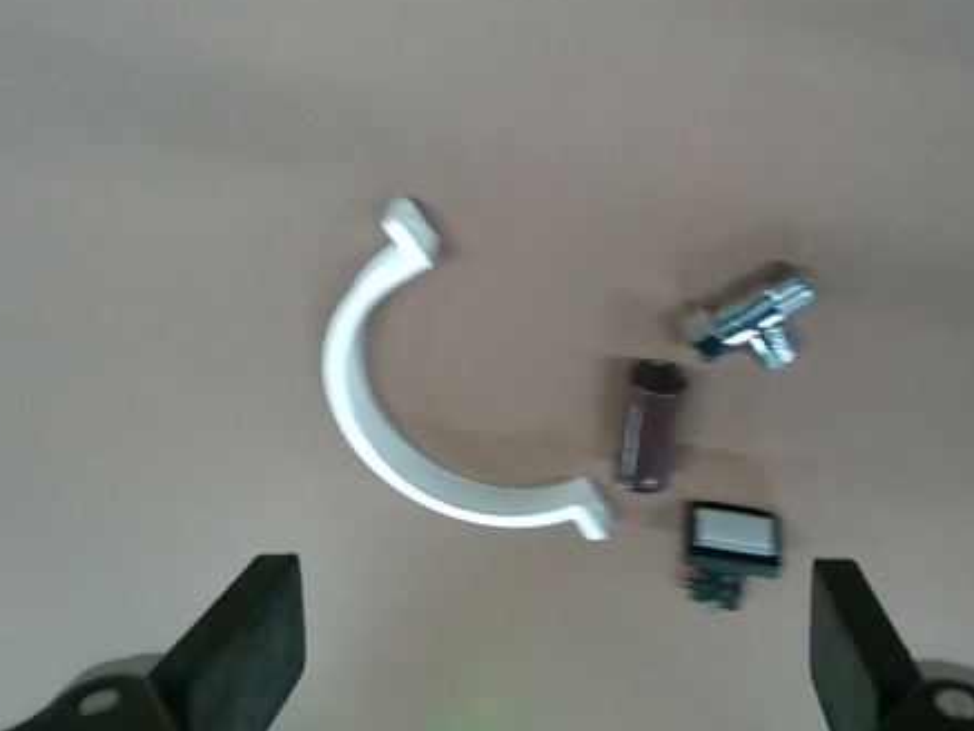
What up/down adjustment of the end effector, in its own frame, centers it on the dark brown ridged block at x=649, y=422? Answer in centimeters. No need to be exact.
Move 3 centimeters down.
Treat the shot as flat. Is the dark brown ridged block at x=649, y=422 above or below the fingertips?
The dark brown ridged block at x=649, y=422 appears above the fingertips in the shot.
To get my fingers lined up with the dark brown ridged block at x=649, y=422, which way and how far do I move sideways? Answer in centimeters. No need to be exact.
Best guess: 3 centimeters to the right.
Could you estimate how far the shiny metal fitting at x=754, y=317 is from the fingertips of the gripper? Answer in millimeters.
244 millimeters away.
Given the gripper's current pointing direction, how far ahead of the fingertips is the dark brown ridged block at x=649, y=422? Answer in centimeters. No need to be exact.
25 centimeters more.
